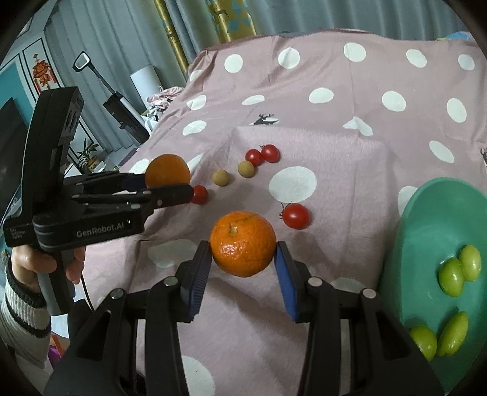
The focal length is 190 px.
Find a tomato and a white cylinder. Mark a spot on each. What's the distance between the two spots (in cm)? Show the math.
Tomato: pixel (295, 215), depth ≈ 19.8 cm
White cylinder: pixel (146, 80), depth ≈ 86.7 cm
Offset in the image plane ≈ 100.2 cm
Depth offset = 86.7 - 19.8 = 66.9 cm
Distance = √(offset in the image plane² + depth offset²) = √(100.2² + 66.9²) = 120.5 cm
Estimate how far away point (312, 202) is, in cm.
22.7
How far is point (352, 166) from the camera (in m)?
0.230
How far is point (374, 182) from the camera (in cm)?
18.7
